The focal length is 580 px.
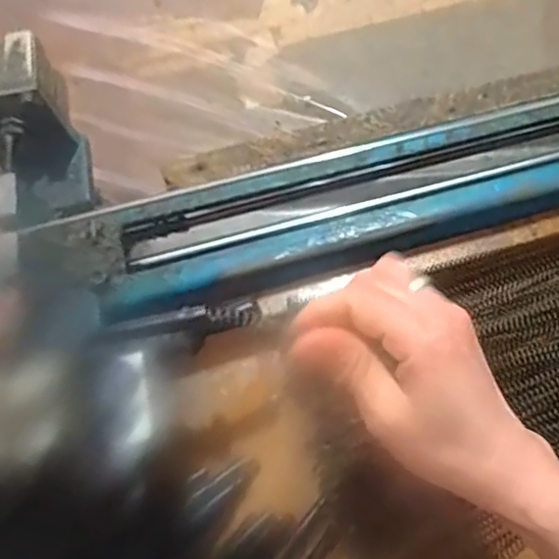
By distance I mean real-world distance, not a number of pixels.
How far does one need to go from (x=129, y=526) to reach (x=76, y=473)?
0.05 m

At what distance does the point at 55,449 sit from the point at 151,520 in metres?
0.08

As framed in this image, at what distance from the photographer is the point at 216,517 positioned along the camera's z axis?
16.06 inches

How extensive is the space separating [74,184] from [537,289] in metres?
0.35

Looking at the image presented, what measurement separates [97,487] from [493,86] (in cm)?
45.6

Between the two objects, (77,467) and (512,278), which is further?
(512,278)

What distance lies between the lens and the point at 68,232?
433 mm

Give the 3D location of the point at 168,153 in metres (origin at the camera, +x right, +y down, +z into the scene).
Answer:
(-0.097, -0.120, 0.571)

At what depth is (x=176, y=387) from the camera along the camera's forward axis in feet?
1.34

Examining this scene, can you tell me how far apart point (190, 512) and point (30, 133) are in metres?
0.26

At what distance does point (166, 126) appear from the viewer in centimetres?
58.8

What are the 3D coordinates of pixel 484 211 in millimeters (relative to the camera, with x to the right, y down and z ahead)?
(150, -50, 397)

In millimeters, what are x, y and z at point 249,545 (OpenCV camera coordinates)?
(-14, 176, 407)

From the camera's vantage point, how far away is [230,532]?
40.9 cm

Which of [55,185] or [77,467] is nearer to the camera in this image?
[77,467]

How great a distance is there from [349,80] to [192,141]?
0.592ft

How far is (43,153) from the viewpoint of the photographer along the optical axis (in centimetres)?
41.7

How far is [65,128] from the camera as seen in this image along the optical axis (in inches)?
16.55

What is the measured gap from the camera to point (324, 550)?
0.41 m

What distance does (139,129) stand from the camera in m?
0.56
